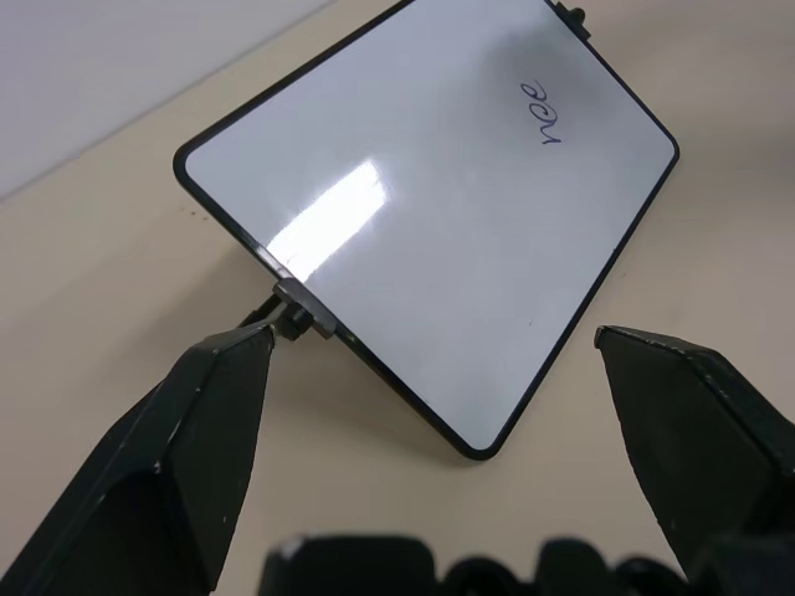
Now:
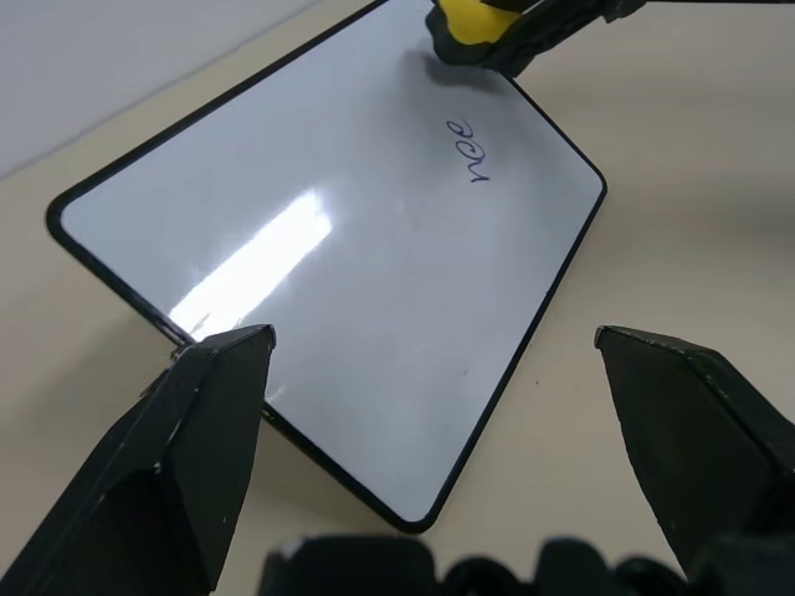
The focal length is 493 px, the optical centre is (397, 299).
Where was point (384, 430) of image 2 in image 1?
[454, 365]
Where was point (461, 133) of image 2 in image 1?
[535, 96]
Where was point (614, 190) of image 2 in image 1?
[687, 155]
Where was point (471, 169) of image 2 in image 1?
[543, 131]
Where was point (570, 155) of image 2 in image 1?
[644, 119]
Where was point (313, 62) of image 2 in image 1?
[396, 25]
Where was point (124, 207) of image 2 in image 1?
[232, 154]
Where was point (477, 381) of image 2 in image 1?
[542, 330]
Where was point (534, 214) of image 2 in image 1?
[604, 175]
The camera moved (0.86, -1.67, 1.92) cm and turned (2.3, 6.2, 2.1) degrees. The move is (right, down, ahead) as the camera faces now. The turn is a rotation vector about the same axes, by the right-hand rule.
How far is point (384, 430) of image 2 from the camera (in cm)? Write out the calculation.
Same point in image 1: (454, 365)
Lens distortion: small
Without the rotation = (454, 365) rotated by (-2.3, -6.2, -2.1) degrees = (403, 384)
Disparity in y = 384 - 430 = -46 px
Pixels from centre = 384 - 299 = 85 px
Depth = (focal length × move down - pixels from centre × move ahead) / disparity = (493 × (-1.67) - 85 × 1.92) / (-46) = (-823.31 - 163.2) / (-46) = -986.51 / (-46) = 21.4 cm
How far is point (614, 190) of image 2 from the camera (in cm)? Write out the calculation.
Same point in image 1: (687, 155)
Lens distortion: small
Without the rotation = (687, 155) rotated by (-2.3, -6.2, -2.1) degrees = (612, 174)
Disparity in y = 174 - 190 = -16 px
Pixels from centre = 174 - 299 = -125 px
Depth = (focal length × move down - pixels from centre × move ahead) / disparity = (493 × (-1.67) - (-125) × 1.92) / (-16) = (-823.31 - (-240)) / (-16) = -583.31 / (-16) = 36.5 cm
